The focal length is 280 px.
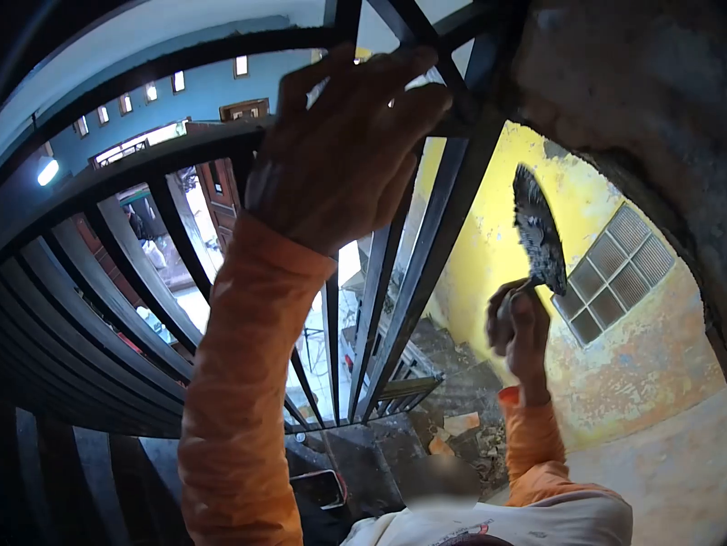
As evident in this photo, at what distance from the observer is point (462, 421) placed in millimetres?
1739

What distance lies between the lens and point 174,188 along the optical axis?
168 mm

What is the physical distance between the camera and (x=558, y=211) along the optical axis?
3.931ft

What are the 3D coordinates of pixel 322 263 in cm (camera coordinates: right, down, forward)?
(-2.8, -0.7, 19.1)

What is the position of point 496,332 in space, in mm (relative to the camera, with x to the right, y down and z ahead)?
(168, 75, 321)

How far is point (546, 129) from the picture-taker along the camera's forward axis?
5.86 inches

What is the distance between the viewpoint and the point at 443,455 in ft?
4.95

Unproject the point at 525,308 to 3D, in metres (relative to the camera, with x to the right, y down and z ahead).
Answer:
(0.170, 0.037, 0.258)

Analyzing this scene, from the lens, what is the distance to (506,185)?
151.7cm

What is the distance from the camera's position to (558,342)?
4.442 ft

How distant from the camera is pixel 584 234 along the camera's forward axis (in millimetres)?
1073

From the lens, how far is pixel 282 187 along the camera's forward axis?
14.7 cm
